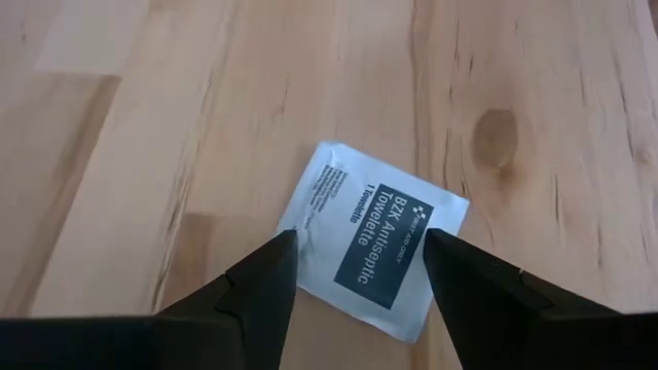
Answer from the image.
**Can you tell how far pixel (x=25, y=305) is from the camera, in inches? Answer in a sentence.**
Pixel (x=25, y=305) lies at roughly 4 in from the camera.

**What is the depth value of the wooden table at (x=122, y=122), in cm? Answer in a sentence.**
The wooden table at (x=122, y=122) is at a depth of 13 cm.

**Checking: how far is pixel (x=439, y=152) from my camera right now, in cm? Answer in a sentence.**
Pixel (x=439, y=152) appears at a camera distance of 12 cm.

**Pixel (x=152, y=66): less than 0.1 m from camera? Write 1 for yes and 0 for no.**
0

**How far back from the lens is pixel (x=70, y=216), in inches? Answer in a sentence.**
The distance between the lens and pixel (x=70, y=216) is 5 in.

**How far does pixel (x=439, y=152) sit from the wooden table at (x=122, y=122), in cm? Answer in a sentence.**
A string stretched from the wooden table at (x=122, y=122) to pixel (x=439, y=152) would measure 12 cm.

